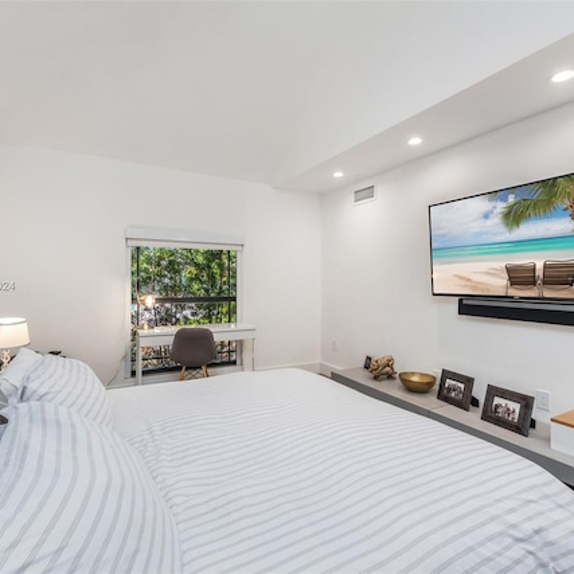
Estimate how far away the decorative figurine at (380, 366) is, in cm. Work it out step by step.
Opposite edges: (368, 370), (396, 370)
True size ≈ 25.9 cm
Size in the image = 396 − 368 = 28 px
Focal length ≈ 360 px
Distance from the camera = focal length × true size / size in the image = 360 × 25.9 / 28 = 333.0 cm
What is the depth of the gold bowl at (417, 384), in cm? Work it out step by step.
Opposite edges: (398, 377), (436, 382)
True size ≈ 32.0 cm
Size in the image = √((436 − 398)² + (382 − 377)²) = 38 px
Distance from the camera = focal length × true size / size in the image = 360 × 32.0 / 38 = 303.2 cm
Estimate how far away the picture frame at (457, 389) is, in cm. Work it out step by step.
Opposite edges: (438, 384), (472, 394)
True size ≈ 27.3 cm
Size in the image = √((472 − 438)² + (394 − 384)²) = 35 px
Distance from the camera = focal length × true size / size in the image = 360 × 27.3 / 35 = 280.8 cm
